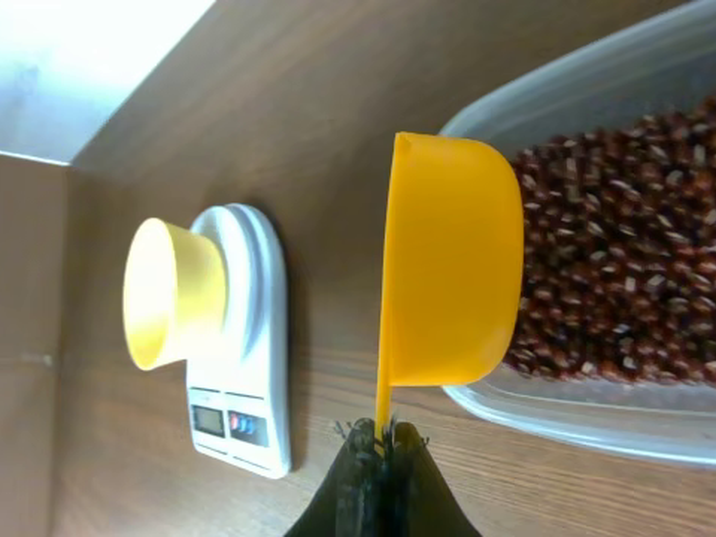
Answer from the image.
Prompt: Which is the more distant of point [498, 476] and point [145, 428]? Tell me briefly.
Response: Probably point [145, 428].

Prompt: how far away is point [322, 79] from point [609, 373]
Tell me briefly.
Response: ~31.0 centimetres

Prompt: How far does point [67, 494] lie from the point of view of this shot? Tell me briefly.
Response: 89.1 centimetres, roughly.

Prompt: Point [66, 425] or point [322, 79], farther from camera? Tell me briefly.
Response: Point [66, 425].

Prompt: Please compute the straight-line distance between point [145, 428] and point [66, 425]. Tell me briefly.
Response: About 43.3 centimetres.

Prompt: Tell me which of point [609, 373] and point [212, 126] is more distant from the lens. Tell me briefly.
Response: Point [212, 126] is deeper.

Prompt: What's the length of the vector from point [212, 126] to point [498, 476]? Tell me briefly.
Response: 45.7 centimetres

